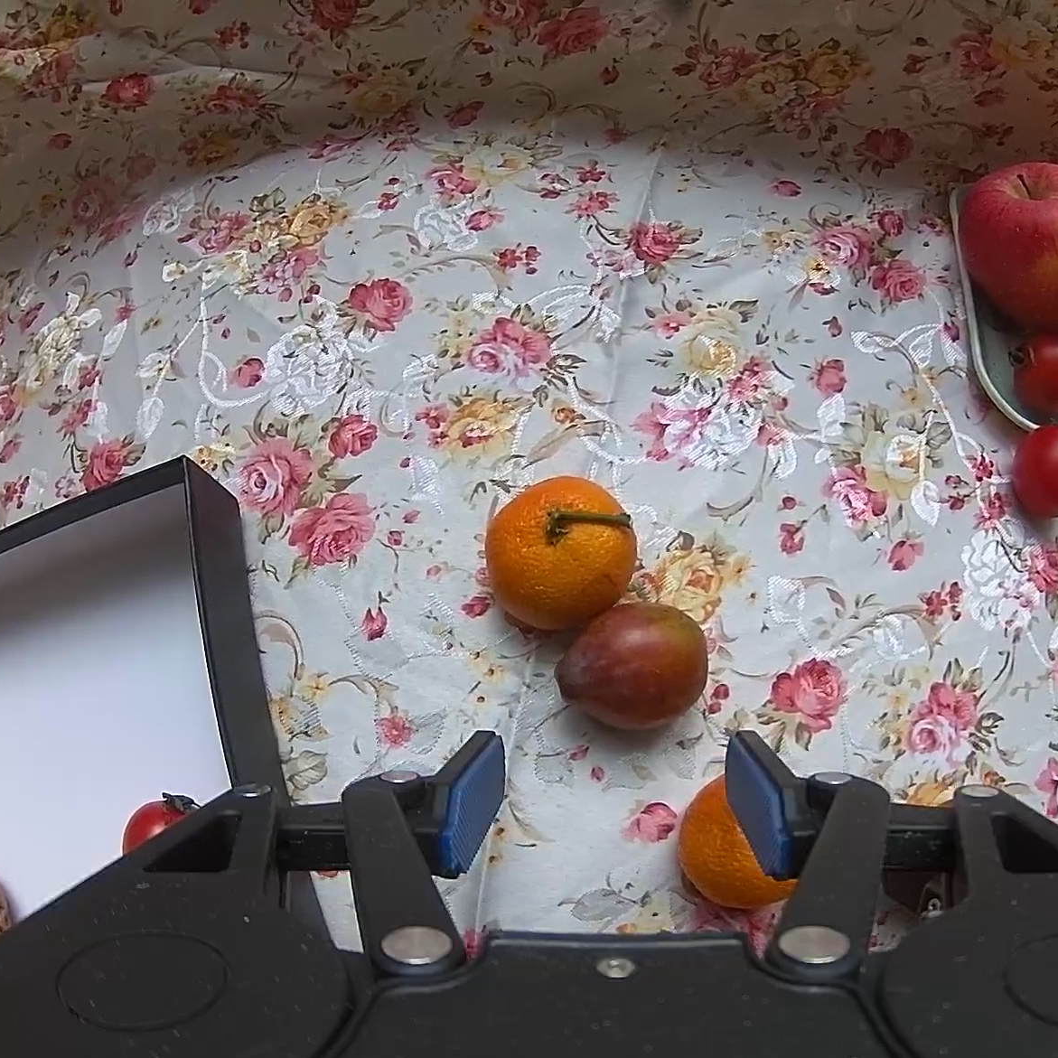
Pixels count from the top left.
Told to pick the object farther right in the photo, which should the robot choose: the brown fruit at 634,667 or the red cherry tomato at 1051,463?
=> the red cherry tomato
If the red cherry tomato at 1051,463 were nudged slightly to the right from the camera's view, would the red cherry tomato at 1051,463 and the brown fruit at 634,667 end up further apart or closer together?
=> further apart
